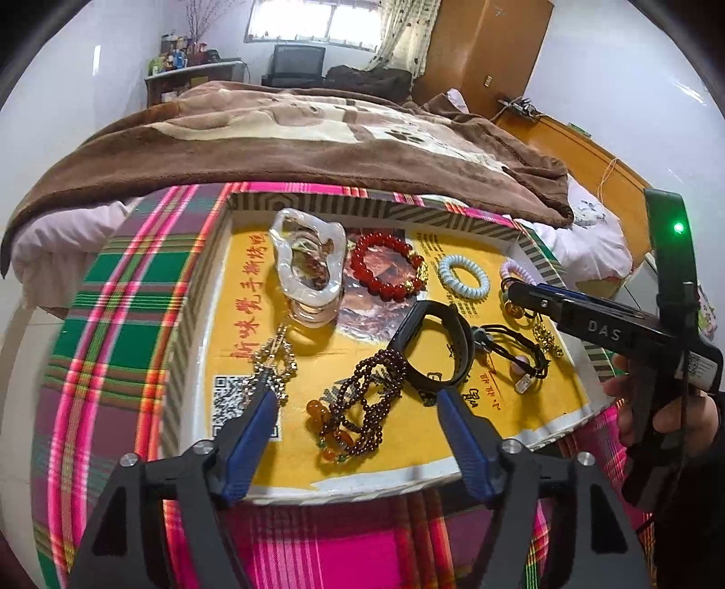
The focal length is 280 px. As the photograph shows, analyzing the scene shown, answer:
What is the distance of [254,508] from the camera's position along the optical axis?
10.6 centimetres

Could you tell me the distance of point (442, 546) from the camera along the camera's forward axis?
108mm

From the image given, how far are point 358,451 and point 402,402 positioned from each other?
0.041 m

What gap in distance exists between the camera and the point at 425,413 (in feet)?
0.512

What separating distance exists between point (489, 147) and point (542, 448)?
1.423 metres

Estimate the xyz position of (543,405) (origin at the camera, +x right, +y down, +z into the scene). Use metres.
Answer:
(0.145, 0.070, 0.176)

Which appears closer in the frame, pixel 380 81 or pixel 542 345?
pixel 542 345

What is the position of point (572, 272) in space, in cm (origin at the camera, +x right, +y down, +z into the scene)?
(57.4, -12.0, 58.3)

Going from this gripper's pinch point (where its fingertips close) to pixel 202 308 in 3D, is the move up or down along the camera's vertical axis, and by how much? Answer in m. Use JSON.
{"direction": "up", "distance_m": 0.040}

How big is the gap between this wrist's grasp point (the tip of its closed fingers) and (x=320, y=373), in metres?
0.037

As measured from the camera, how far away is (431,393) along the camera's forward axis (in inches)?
6.41

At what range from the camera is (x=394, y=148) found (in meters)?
0.621

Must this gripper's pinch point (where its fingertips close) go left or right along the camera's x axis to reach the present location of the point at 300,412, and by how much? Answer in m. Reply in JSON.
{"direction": "left", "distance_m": 0.032}

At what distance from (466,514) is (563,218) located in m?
0.907

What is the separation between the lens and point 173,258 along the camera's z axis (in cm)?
19.5

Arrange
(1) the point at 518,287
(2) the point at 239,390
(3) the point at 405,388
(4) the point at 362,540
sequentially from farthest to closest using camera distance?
1. (1) the point at 518,287
2. (3) the point at 405,388
3. (2) the point at 239,390
4. (4) the point at 362,540

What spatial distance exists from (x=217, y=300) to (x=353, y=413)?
12.0 cm

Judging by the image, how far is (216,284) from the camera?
0.608 ft

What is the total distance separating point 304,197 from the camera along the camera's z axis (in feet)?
0.757

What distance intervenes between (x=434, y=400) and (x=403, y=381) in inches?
0.98

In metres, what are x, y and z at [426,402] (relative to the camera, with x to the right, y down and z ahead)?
(0.041, 0.052, 0.161)

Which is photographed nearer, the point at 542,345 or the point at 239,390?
the point at 239,390

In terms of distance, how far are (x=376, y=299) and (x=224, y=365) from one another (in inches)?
4.54

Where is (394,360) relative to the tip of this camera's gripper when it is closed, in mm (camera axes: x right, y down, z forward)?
(20, -10, 27)

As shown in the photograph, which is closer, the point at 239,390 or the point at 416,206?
the point at 239,390

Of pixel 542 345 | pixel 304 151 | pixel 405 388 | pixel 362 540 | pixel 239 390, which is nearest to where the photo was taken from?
pixel 362 540

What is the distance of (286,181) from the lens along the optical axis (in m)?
0.390
